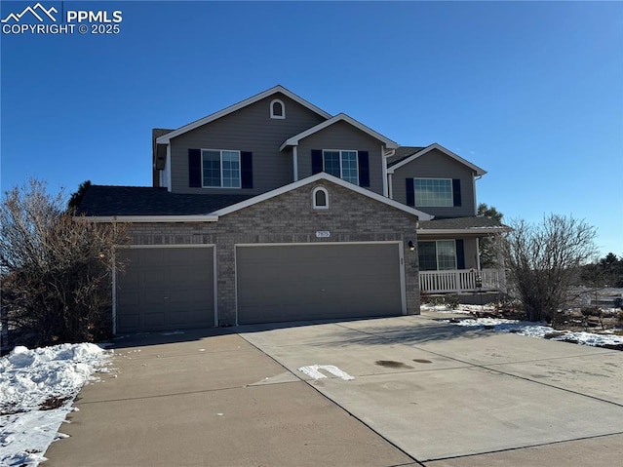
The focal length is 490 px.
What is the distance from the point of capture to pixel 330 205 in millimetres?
15015

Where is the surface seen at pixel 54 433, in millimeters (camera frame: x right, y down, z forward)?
(-2696, 2093, 5140)

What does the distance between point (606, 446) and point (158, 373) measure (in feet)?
20.8

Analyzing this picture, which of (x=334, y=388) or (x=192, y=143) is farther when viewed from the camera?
(x=192, y=143)

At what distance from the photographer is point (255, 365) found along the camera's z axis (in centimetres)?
852

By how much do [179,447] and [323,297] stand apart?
10.3m

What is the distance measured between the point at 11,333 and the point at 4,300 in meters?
1.34

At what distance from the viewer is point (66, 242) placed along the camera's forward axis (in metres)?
10.7

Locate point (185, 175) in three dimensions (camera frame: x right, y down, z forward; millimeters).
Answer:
(-4432, -2064, 17285)

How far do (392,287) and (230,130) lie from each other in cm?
819

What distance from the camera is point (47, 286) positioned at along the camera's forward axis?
34.7ft

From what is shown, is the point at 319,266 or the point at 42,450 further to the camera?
the point at 319,266

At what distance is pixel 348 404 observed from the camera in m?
6.02

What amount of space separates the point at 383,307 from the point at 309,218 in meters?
3.69

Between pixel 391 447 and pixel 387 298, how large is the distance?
11022mm

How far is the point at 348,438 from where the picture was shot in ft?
16.0

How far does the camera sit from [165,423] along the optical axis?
547 centimetres

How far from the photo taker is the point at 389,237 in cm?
1553

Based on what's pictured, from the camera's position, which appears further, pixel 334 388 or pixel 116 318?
pixel 116 318

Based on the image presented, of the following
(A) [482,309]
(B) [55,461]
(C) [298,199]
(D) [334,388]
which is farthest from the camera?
(A) [482,309]

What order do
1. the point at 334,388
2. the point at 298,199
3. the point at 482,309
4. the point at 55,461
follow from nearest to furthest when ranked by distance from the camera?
the point at 55,461
the point at 334,388
the point at 298,199
the point at 482,309

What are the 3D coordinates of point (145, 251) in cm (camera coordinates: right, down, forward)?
(-453, 48, 1340)

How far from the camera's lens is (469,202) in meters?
23.2
